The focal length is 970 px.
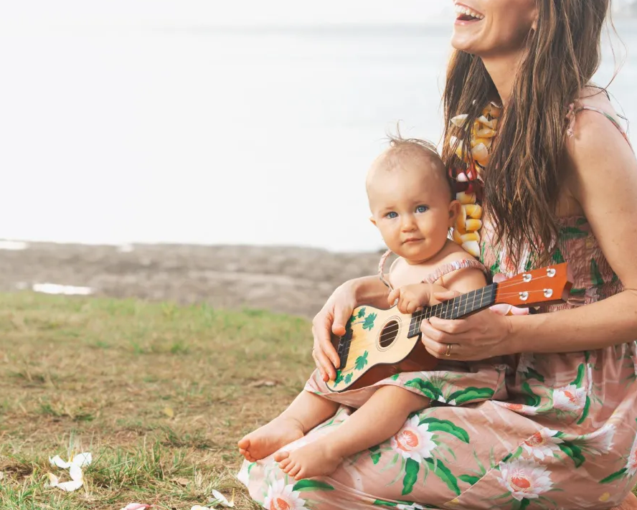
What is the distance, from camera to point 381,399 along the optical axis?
2779mm

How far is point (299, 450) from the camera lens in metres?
2.74

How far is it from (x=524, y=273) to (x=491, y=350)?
231mm

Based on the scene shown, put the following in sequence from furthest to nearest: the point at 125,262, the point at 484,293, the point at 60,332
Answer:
the point at 125,262 > the point at 60,332 > the point at 484,293

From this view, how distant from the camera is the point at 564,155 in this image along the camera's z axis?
2.70m

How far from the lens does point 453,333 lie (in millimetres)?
2598

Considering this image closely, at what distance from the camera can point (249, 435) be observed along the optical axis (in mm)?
2936

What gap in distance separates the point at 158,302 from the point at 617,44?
227 inches

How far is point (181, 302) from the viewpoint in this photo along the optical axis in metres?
9.04

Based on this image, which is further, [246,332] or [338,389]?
[246,332]

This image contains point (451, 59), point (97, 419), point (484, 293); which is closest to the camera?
point (484, 293)

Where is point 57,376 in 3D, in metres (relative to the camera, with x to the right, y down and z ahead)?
(-1.30, 0.61, 4.81)

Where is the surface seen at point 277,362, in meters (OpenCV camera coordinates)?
(-0.23, 0.60, 5.41)

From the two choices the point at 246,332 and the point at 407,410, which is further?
the point at 246,332

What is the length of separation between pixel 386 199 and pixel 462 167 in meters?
0.30

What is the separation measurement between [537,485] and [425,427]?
35cm

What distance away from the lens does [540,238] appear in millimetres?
2824

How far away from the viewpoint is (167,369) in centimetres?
516

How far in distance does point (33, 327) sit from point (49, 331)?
17 cm

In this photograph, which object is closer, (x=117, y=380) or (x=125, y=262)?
(x=117, y=380)

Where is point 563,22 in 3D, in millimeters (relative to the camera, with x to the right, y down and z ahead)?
(689, -654, 2723)

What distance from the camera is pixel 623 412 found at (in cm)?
280

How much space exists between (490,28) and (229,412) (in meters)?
2.29
